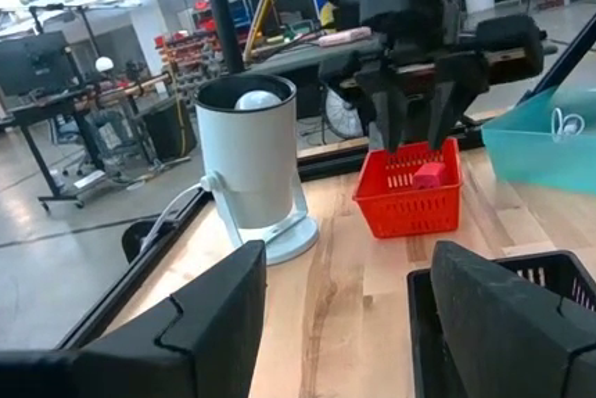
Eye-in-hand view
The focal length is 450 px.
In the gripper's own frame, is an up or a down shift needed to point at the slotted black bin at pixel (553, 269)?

down

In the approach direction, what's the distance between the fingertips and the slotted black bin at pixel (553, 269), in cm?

~17.1 centimetres

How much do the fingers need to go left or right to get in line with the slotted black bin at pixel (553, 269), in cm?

15.6 centimetres right

